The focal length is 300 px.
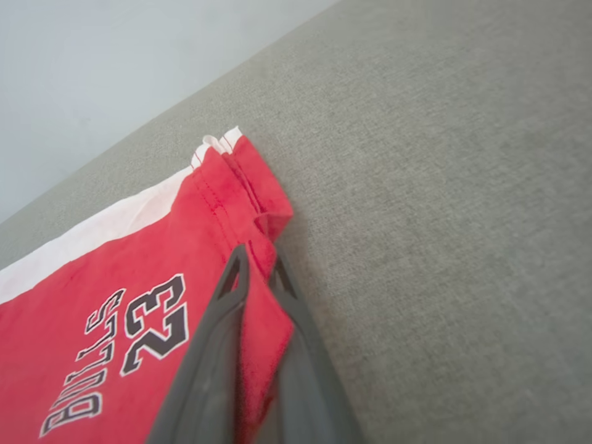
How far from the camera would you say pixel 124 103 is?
42.3 cm

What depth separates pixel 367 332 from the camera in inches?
4.81

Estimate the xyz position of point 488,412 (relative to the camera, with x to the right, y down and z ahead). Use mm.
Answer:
(62, 61, 95)

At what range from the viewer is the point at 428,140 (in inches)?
6.86

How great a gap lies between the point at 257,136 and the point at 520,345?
207mm

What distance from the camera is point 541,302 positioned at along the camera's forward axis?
109 mm

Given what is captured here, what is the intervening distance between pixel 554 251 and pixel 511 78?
4.60 inches

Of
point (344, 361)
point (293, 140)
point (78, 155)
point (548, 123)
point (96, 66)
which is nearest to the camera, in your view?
point (344, 361)

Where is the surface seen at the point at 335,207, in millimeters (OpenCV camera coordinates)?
(21, -8, 168)

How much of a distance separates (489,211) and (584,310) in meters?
0.050

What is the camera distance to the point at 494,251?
0.411ft

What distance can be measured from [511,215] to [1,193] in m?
0.656

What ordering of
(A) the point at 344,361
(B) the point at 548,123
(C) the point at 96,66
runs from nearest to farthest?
1. (A) the point at 344,361
2. (B) the point at 548,123
3. (C) the point at 96,66

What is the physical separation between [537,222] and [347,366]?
9.5 centimetres

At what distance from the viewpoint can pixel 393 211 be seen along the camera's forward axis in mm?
153

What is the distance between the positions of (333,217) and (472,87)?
117 millimetres

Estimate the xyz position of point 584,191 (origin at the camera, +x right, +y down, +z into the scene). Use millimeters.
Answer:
(116, -12, 128)

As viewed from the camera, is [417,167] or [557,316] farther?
[417,167]

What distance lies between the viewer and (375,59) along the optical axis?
0.252m

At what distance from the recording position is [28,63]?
0.359 metres

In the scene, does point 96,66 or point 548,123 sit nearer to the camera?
point 548,123

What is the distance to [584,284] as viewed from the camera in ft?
0.353

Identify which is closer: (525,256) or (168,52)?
(525,256)
